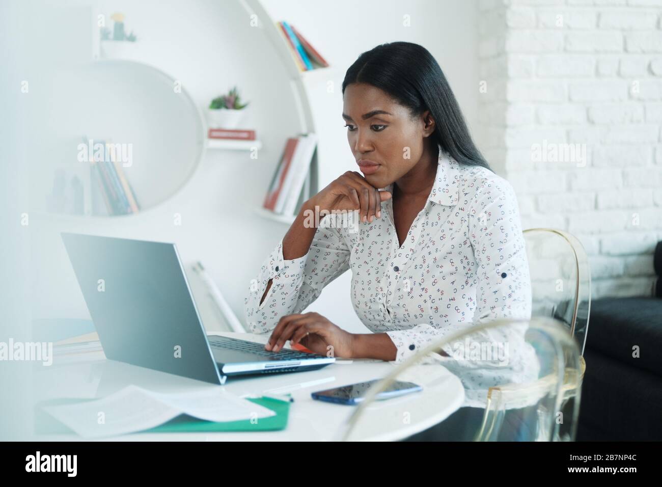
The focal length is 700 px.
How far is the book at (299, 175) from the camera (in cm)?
256.6
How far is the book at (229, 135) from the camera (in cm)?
259.2
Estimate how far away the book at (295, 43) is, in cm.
258.0
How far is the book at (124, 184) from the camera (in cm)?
246.3
